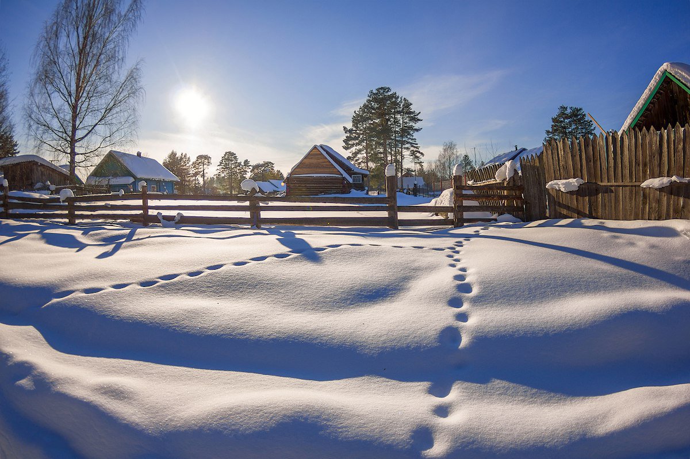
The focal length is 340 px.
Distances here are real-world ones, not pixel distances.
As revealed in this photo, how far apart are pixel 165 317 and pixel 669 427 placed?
3.57 metres

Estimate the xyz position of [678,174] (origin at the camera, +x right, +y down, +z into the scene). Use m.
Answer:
(5.19, -0.85, 5.35)

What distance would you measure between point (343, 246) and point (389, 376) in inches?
107

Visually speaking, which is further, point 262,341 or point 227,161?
point 227,161

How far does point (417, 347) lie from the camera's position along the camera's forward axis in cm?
266

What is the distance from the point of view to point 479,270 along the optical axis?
4023mm

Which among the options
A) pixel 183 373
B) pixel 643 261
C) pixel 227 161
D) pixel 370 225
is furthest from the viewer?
pixel 227 161

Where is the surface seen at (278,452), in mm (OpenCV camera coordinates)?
(-342, 1141, 1755)

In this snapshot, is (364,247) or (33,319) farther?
(364,247)

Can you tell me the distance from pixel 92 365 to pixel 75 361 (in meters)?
0.18

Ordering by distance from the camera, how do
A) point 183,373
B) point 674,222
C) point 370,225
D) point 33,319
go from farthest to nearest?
point 370,225 > point 674,222 > point 33,319 > point 183,373

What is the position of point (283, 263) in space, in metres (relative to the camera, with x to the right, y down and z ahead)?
(-0.77, 0.42, 4.30)

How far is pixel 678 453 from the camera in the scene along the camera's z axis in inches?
68.9

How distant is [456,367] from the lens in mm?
2486

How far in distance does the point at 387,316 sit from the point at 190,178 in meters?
74.4

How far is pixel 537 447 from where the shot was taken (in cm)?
179

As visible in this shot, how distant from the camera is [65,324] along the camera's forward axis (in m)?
3.14

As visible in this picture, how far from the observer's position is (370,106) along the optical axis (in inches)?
1737

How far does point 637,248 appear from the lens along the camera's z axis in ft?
14.2

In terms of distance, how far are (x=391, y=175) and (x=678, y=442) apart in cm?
638

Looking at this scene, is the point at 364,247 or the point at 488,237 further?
the point at 488,237

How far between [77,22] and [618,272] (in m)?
21.8

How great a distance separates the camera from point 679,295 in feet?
10.4
